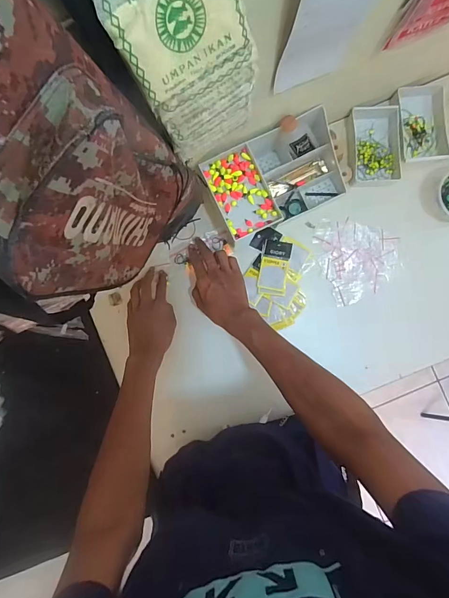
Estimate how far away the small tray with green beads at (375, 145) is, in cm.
67.6
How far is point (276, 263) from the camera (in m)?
0.67
